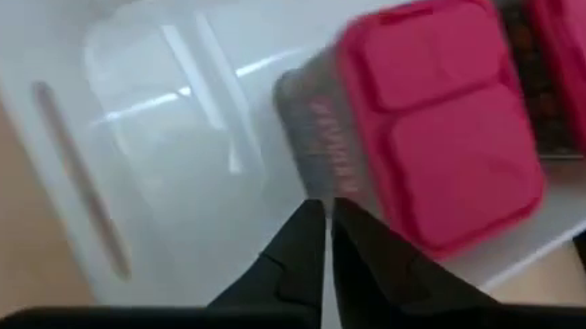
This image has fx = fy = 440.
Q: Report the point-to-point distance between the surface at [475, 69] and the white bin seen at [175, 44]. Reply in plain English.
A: About 11.8 cm, straight-line.
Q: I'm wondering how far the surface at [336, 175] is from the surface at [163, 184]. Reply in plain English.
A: Just about 7.4 cm.
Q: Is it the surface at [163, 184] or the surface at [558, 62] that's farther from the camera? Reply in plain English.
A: The farther one is the surface at [163, 184].
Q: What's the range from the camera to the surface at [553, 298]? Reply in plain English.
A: The surface at [553, 298] sits about 22.2 cm away.
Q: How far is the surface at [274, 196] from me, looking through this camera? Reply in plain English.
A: Maybe 18.6 cm.
